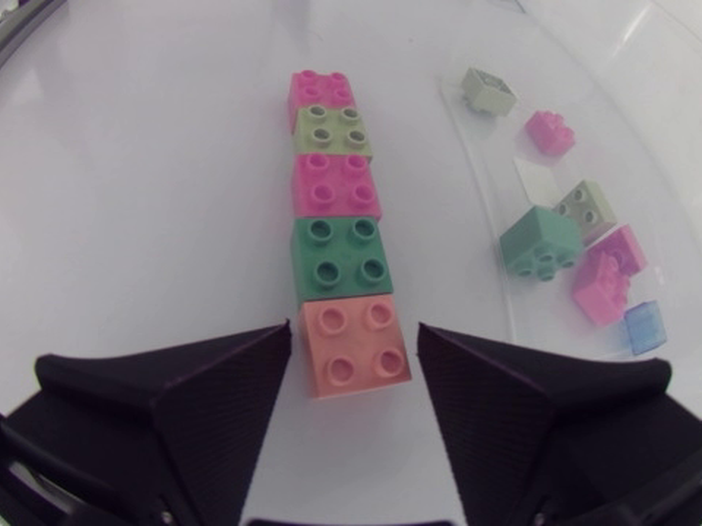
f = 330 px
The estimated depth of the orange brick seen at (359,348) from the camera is 0.10 metres.
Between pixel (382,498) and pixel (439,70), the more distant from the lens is pixel (439,70).
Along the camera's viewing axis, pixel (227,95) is 0.16 metres out.
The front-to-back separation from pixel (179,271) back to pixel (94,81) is 0.03 metres.
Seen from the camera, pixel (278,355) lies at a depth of 0.10 metres.
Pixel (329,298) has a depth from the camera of 0.11 metres.
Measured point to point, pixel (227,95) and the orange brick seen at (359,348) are 0.16 metres apart.
